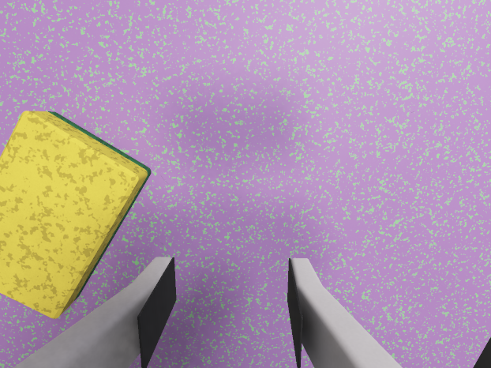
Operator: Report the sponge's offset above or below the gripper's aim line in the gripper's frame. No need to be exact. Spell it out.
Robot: Up: nine millimetres.
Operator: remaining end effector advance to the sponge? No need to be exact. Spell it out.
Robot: Fifty-six millimetres.
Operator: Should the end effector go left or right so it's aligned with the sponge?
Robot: Left.
